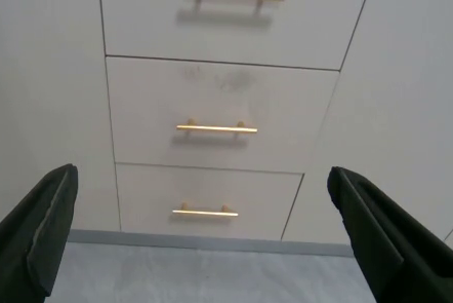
Looking at this photo, what's the depth of the bottom drawer seen at (207, 190)?
Answer: Somewhere near 0.763 m.
What's the span of the bottom drawer seen at (207, 190) along its longest direction?
Answer: I'd guess 0.405 m.
